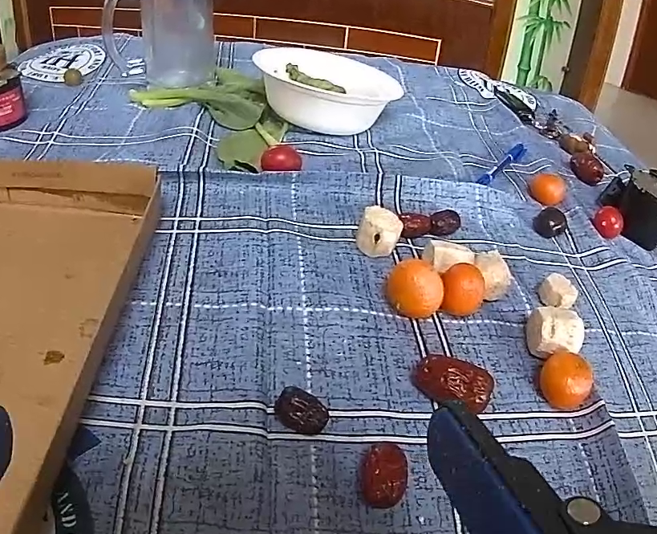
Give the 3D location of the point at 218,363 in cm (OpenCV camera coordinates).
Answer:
(-5.7, 5.1, 25.4)

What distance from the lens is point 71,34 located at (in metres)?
1.052

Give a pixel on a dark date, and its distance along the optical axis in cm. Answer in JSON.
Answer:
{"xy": [302, 409], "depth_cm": 23.0}

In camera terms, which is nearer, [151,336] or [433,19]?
[151,336]

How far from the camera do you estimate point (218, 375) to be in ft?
0.815

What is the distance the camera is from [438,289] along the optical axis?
0.290m

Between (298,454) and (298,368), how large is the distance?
52 mm

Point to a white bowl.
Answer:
(328, 90)

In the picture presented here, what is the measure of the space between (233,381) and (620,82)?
4.860 m

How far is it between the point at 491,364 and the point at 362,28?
2.863ft

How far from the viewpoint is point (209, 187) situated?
0.376m

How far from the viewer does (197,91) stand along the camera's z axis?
47.7cm

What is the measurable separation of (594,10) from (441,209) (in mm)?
910

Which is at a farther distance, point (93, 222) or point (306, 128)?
point (306, 128)

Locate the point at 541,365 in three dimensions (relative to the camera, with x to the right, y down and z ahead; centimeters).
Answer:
(13.6, 6.1, 28.7)

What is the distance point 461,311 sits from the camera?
301 millimetres

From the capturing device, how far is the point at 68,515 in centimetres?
17.4

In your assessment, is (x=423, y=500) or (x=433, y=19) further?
(x=433, y=19)

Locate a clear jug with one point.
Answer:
[173, 24]

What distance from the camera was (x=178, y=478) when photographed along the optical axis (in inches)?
7.94
